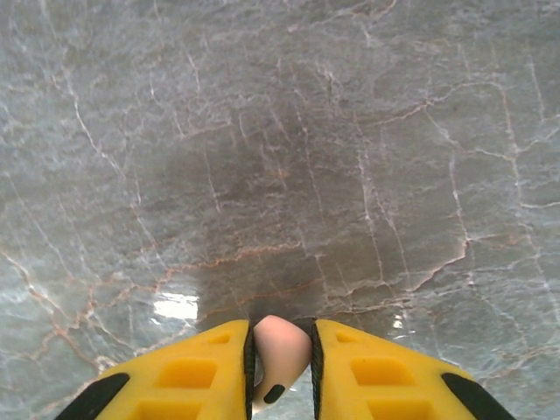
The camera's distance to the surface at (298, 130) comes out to 0.081 m.
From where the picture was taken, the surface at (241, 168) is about 0.084 m away.
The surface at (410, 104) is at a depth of 0.079 m.
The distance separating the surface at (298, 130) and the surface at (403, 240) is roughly 0.038 m.
